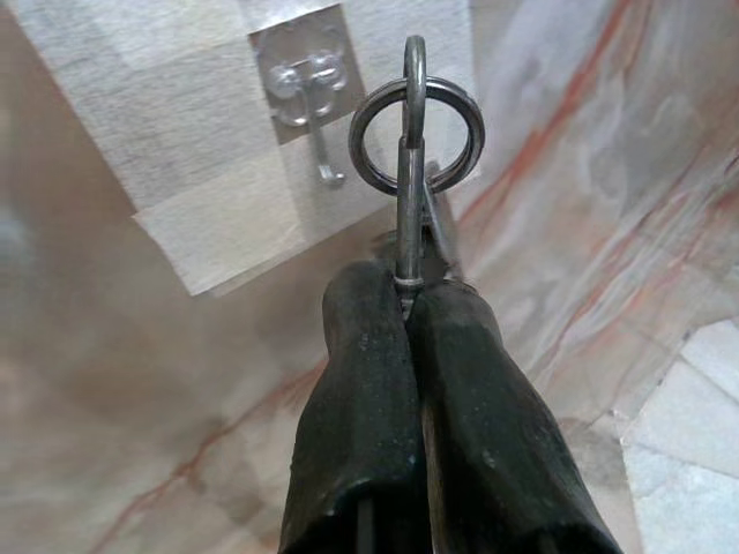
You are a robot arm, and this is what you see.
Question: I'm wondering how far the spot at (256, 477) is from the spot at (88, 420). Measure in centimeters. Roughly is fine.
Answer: It's about 10 cm.

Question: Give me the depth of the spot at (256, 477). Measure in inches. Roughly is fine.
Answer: The depth is 8 in.

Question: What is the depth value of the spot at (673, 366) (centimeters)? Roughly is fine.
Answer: I'd say 99 cm.

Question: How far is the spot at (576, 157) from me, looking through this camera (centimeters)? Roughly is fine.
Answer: Looks like 19 cm.

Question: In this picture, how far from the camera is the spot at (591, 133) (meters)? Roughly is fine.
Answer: The camera is 0.19 m from the spot at (591, 133).

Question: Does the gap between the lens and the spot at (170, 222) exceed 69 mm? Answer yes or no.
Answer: Yes

